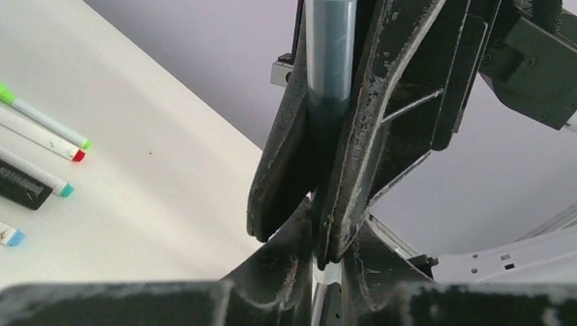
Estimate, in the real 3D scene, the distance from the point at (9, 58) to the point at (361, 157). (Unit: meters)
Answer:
approx. 0.460 meters
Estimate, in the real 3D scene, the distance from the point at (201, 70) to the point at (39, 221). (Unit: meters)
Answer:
approx. 0.363 meters
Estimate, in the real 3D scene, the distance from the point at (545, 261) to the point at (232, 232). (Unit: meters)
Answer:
approx. 0.315 meters
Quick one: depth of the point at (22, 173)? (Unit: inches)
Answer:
approx. 13.9 inches
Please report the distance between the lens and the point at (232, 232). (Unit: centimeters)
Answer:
approx. 47.8 centimeters
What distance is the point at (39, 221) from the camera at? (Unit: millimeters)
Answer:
approx. 348 millimeters
